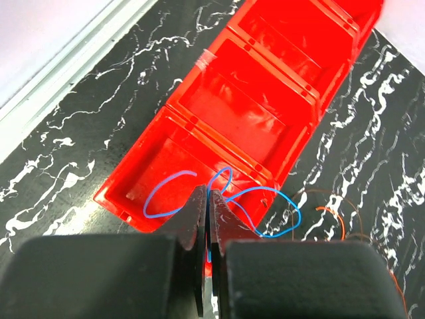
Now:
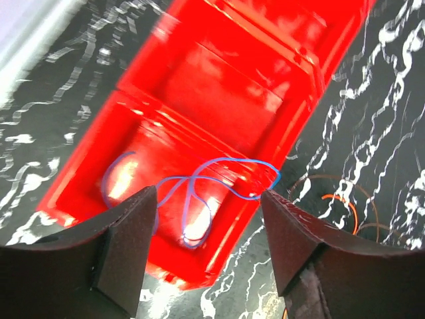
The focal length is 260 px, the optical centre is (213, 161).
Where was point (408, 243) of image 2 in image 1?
[385, 252]
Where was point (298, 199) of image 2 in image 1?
[296, 209]
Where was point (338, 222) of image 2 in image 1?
[328, 231]
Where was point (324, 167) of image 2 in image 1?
[318, 183]
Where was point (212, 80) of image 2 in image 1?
[231, 106]
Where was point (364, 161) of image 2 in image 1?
[349, 181]
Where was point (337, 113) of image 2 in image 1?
[328, 139]
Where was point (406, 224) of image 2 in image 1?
[384, 236]
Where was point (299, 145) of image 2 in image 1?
[298, 163]
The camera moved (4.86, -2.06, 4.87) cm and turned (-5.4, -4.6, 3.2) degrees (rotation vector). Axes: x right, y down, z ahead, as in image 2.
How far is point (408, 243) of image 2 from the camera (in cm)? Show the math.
Same point in image 1: (385, 252)
Lens distortion: small
Corrected for the turn = (385, 252) rotated by (5.4, 4.6, -3.2) degrees = (416, 219)
Shift in y = 219 - 243 = -24 px
Pixels from centre = 219 - 161 = 58 px
Depth = (focal length * move down - pixels from centre * move ahead) / shift = (260 * (-2.06) - 58 * 4.87) / (-24) = (-535.6 - 282.46) / (-24) = -818.06 / (-24) = 34.1 cm
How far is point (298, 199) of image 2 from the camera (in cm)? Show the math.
Same point in image 1: (296, 209)
Lens distortion: small
Corrected for the turn = (296, 209) rotated by (5.4, 4.6, -3.2) degrees = (320, 180)
Shift in x = 320 - 298 = 22 px
Pixels from centre = 320 - 213 = 107 px
Depth = (focal length * move right - pixels from centre * move ahead) / shift = (260 * 4.86 - 107 * 4.87) / 22 = (1263.6 - 521.09) / 22 = 742.51 / 22 = 33.8 cm
